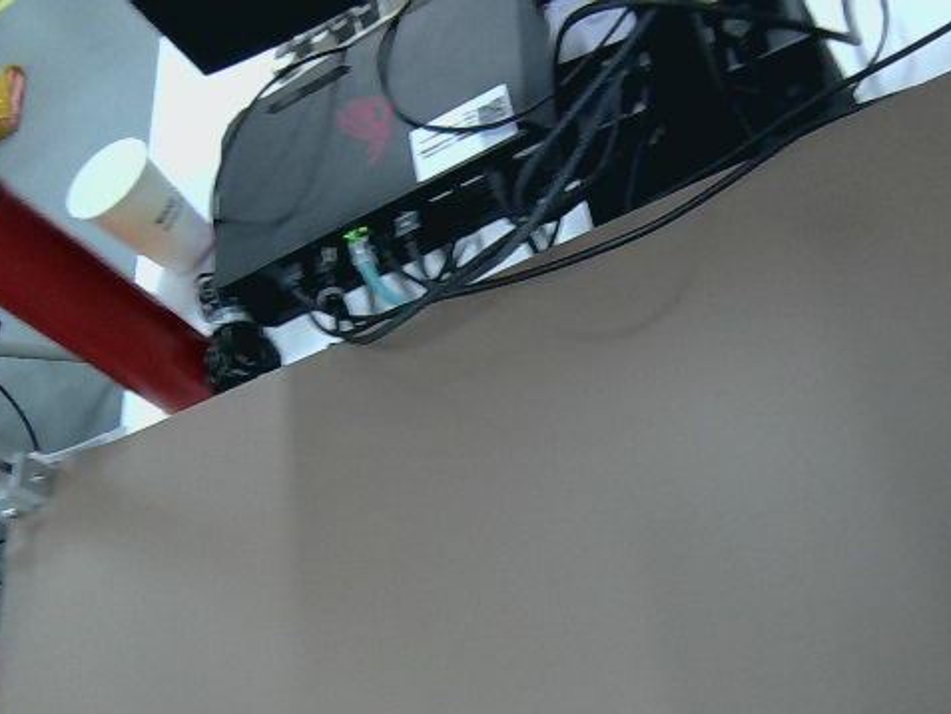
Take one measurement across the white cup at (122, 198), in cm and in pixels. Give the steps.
True span ~ 12.5 cm
Edges: (90, 158), (182, 271)
Span in the image = sqrt((182 - 90)**2 + (271 - 158)**2) = 146 px
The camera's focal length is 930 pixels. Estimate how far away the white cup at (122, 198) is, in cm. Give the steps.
Depth = focal length * true span / span in the image = 930 * 12.5 / 146 = 79.6 cm
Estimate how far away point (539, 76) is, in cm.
60.5
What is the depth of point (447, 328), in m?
0.526
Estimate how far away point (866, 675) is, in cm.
36.6
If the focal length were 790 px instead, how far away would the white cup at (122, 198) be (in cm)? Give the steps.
Depth = focal length * true span / span in the image = 790 * 12.5 / 146 = 67.6 cm
